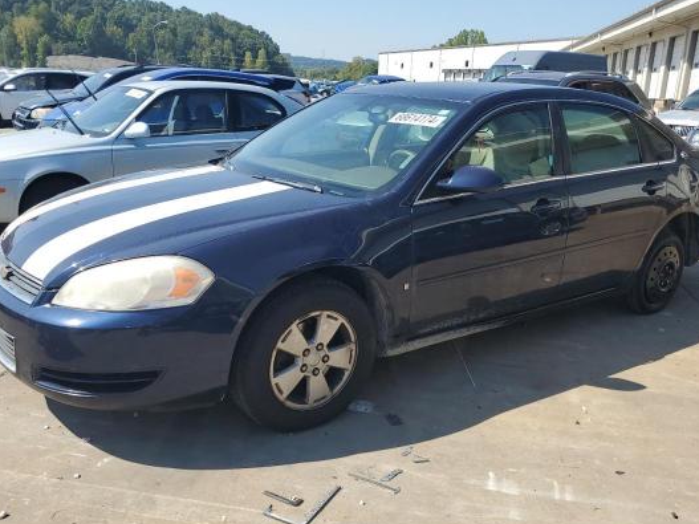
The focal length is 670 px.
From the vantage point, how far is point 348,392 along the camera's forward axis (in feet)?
10.8

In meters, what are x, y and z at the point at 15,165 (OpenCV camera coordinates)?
(-2.99, -0.87, 6.06)

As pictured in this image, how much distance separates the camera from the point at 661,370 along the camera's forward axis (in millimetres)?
4111

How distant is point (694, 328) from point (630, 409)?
1607 millimetres

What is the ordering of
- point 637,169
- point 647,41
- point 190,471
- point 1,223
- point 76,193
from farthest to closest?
point 647,41 → point 1,223 → point 637,169 → point 76,193 → point 190,471

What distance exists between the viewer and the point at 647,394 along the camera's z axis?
378 cm

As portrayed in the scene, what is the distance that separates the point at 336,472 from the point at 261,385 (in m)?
0.50

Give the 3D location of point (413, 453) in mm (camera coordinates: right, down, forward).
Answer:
(294, 880, 3091)

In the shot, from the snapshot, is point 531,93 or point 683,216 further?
point 683,216

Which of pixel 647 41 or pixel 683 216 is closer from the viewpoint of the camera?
pixel 683 216

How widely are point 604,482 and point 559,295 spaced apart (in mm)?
1462

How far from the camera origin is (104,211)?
3.28 meters

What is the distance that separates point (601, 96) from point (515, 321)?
1668 mm

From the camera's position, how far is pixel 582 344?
444 centimetres

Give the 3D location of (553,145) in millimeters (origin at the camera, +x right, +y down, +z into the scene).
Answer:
(1231, -703, 4042)

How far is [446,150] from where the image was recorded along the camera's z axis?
350 cm

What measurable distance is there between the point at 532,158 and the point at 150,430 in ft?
8.48

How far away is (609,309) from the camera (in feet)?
16.7

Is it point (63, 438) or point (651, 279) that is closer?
point (63, 438)

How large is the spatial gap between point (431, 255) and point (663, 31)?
107 feet

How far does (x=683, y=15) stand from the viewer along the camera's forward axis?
1000 inches

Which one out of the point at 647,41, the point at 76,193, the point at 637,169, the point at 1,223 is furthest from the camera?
the point at 647,41

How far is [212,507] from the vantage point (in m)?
2.66
